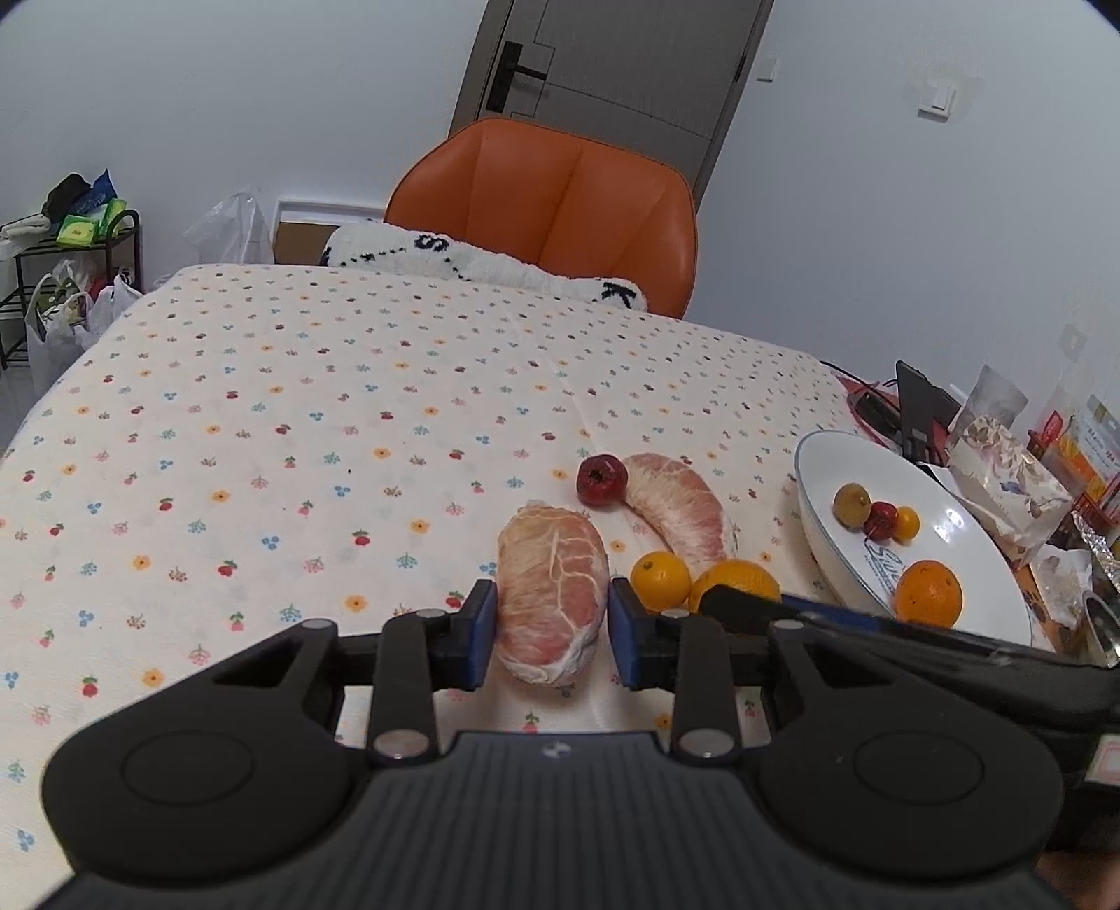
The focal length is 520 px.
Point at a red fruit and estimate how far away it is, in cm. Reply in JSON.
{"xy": [600, 481], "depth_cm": 25.0}
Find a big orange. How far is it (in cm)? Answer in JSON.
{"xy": [927, 595], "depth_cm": 21.6}
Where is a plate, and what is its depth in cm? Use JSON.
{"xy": [985, 573], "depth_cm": 27.0}
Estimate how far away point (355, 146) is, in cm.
127.0
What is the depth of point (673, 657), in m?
0.103
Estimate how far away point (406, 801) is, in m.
0.048
